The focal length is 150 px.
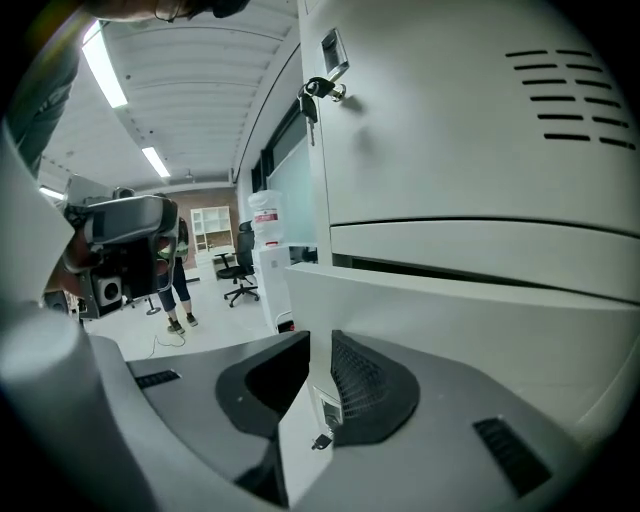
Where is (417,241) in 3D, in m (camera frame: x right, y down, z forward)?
(0.064, -0.011, 0.091)

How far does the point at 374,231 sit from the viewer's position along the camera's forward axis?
118 mm

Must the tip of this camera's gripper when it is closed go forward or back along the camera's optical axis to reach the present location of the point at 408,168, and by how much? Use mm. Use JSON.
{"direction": "back", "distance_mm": 23}

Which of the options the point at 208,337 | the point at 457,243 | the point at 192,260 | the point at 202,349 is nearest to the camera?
the point at 457,243

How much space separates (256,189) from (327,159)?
3683mm

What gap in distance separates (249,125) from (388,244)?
2.877 m

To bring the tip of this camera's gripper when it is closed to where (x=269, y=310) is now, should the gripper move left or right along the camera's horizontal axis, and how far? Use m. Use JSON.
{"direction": "left", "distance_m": 0.451}

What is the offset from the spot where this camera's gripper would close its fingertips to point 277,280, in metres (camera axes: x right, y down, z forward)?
(-0.372, 0.147, 1.173)

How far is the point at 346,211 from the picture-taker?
0.139m

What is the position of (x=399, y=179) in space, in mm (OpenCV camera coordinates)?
(54, -53, 90)

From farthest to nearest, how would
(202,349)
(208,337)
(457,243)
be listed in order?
(208,337) → (202,349) → (457,243)

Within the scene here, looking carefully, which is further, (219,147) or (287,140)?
(219,147)

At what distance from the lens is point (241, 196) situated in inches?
124.13

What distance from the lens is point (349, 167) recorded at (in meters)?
0.123

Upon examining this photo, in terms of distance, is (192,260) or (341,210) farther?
(192,260)

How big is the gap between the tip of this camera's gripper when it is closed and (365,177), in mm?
126

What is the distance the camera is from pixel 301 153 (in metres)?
1.491

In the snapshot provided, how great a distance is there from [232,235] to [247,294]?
7.170ft

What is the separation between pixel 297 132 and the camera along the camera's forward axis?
5.183 feet

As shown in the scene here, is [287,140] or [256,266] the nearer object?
[256,266]

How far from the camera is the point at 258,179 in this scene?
122.09 inches

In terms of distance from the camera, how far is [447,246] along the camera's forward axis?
7.5cm

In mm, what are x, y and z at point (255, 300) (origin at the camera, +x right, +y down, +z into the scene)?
(-984, 647, 2125)

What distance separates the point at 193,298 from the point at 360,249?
3358 mm

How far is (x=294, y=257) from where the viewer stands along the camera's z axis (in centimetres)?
265.4

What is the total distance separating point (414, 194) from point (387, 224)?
29 millimetres

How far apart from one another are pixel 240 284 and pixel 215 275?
1.654 metres
